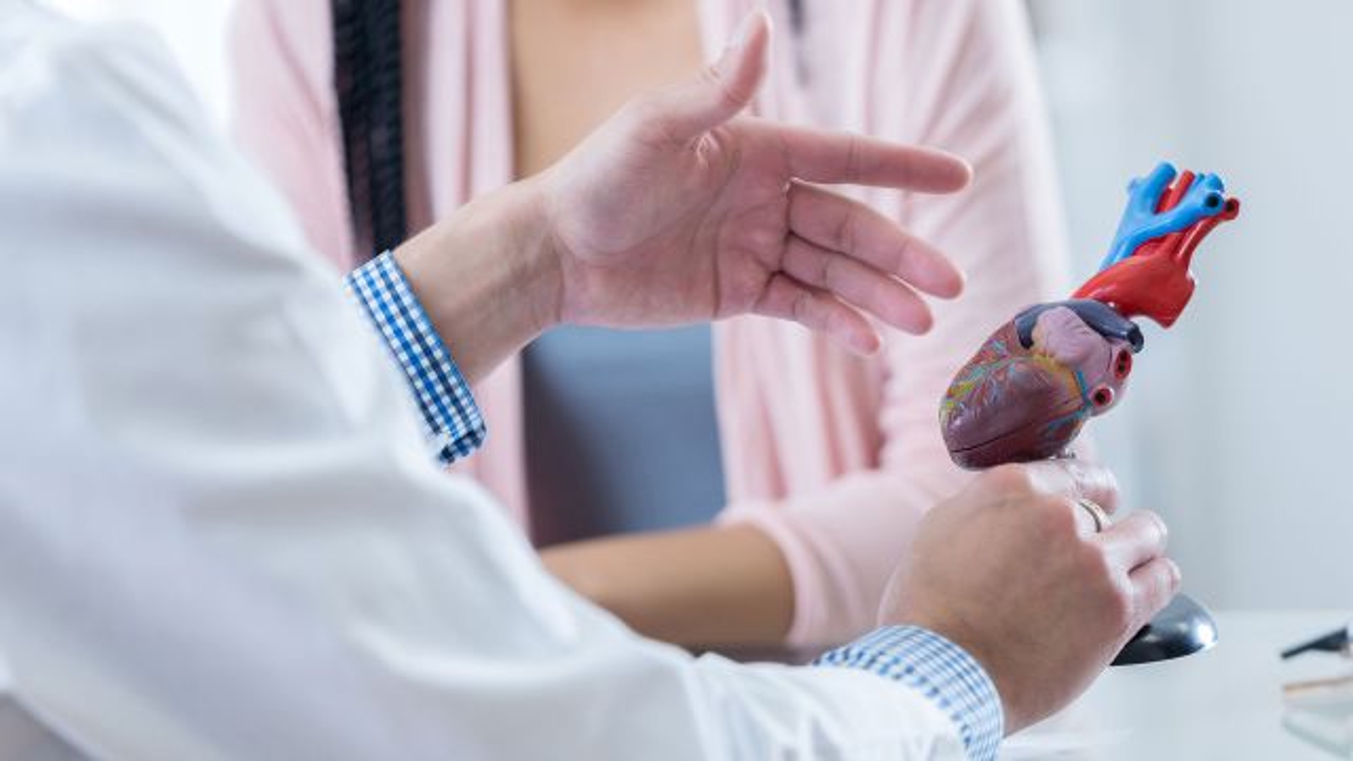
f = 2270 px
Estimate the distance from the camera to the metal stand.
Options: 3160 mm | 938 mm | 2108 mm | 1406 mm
938 mm
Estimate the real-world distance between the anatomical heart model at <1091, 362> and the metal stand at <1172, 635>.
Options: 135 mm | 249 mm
135 mm
